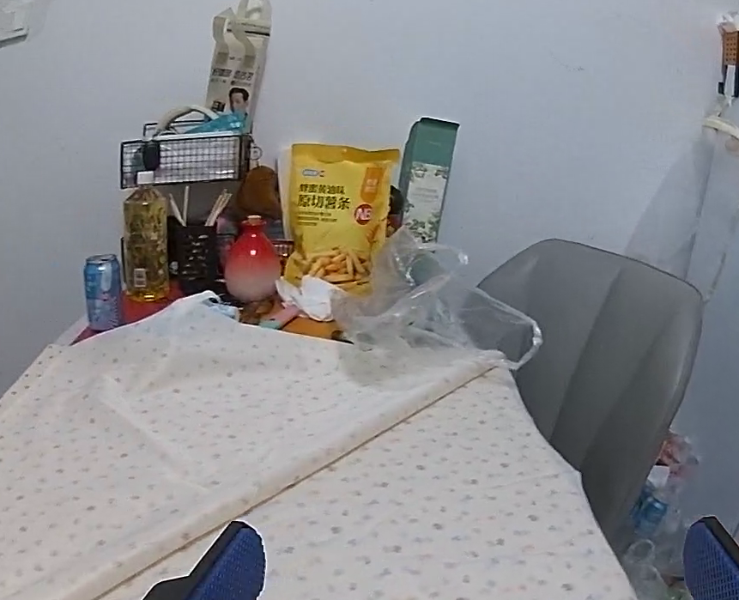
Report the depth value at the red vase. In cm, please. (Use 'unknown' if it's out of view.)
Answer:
91.6
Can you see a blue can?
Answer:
yes
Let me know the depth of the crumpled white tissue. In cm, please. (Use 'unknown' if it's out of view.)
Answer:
92.1
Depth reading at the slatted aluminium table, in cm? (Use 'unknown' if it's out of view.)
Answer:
unknown
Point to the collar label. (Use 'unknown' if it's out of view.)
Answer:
unknown
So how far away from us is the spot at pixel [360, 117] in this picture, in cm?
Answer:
111.6
